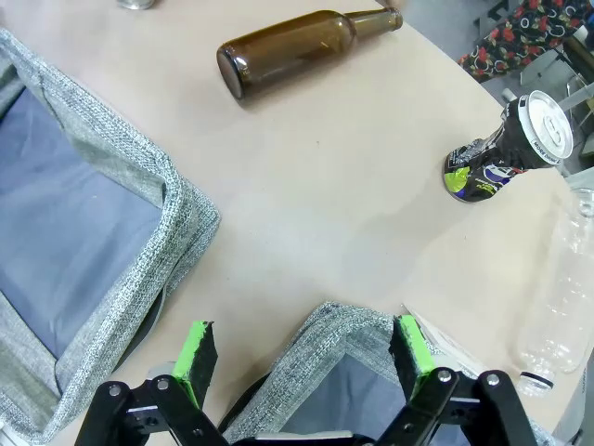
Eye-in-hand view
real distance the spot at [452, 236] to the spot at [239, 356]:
22 cm
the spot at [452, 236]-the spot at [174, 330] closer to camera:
The spot at [174, 330]
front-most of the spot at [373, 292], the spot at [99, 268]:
The spot at [99, 268]
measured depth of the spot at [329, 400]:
25 cm
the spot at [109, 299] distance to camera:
23 cm
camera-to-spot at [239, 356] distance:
25 cm
